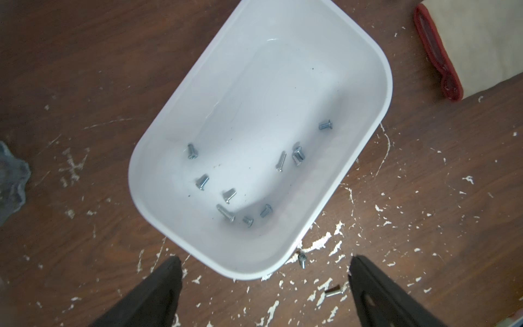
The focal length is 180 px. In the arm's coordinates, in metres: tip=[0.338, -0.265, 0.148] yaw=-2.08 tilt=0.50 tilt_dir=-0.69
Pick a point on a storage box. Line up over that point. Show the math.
Storage box: pixel (388, 85)
Spot straight below the gripper: (253, 207)
Error right in the picture ≈ 0.122 m
Error up in the picture ≈ 0.117 m
Picture right, in the arm's axes = (cos(yaw), sin(yaw)) = (cos(-2.08), sin(-2.08)) = (-0.487, -0.873)
Picture up, in the arm's axes = (-sin(yaw), cos(yaw)) = (0.873, -0.487)
Move = error right · picture right + error up · picture up = 0.122 · (-0.487, -0.873) + 0.117 · (0.873, -0.487) = (0.043, -0.163) m
New position = tip + move = (0.338, -0.265) + (0.043, -0.163) = (0.381, -0.428) m
Distance to move = √(0.043² + (-0.163)²) = 0.169 m
Lined up already (within 0.02 m)? 0.169 ≥ 0.02, so no
